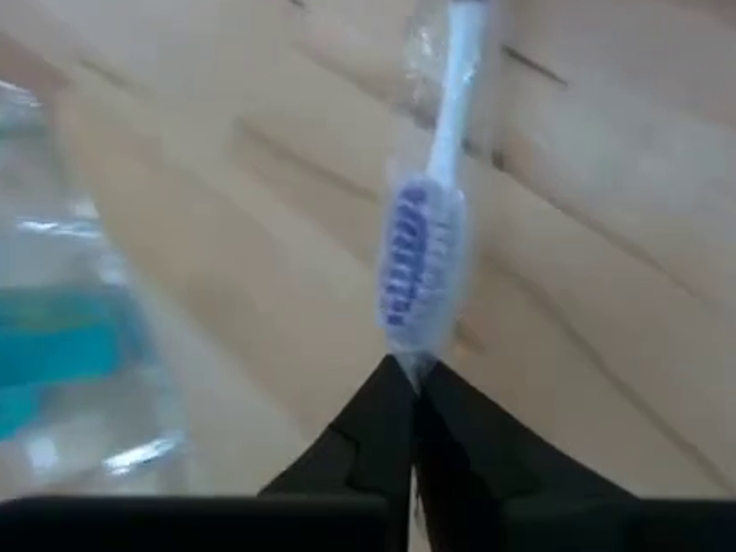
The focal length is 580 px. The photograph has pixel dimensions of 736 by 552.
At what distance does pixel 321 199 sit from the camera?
0.476 ft

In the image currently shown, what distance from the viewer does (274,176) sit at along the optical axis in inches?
5.91

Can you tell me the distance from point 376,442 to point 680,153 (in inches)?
3.42

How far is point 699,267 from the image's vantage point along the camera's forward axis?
11.3 centimetres

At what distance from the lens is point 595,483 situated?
0.201ft

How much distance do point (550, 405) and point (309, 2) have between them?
11.3 centimetres

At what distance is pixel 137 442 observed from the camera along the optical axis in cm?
17.1

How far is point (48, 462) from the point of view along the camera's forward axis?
0.187m

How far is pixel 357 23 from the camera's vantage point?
14.0 centimetres

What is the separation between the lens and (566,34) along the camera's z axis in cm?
12.2

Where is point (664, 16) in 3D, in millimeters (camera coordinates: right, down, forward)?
(58, -51, 115)

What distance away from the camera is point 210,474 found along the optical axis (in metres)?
0.161

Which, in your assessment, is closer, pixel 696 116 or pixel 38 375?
pixel 696 116

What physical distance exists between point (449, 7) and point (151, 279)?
0.357ft

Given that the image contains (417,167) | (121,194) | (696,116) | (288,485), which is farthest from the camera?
(121,194)

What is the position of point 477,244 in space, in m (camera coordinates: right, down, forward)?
(0.025, -0.007, 0.130)

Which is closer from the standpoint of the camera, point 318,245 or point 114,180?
point 318,245

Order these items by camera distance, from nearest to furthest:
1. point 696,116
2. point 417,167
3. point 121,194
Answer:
point 696,116 < point 417,167 < point 121,194

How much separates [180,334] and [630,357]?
0.117 meters

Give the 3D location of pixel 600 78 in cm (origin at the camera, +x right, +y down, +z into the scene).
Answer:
(4.8, -4.0, 11.9)

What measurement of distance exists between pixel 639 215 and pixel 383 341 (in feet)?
0.205

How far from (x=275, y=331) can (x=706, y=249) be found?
3.94 inches

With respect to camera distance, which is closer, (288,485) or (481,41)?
(288,485)
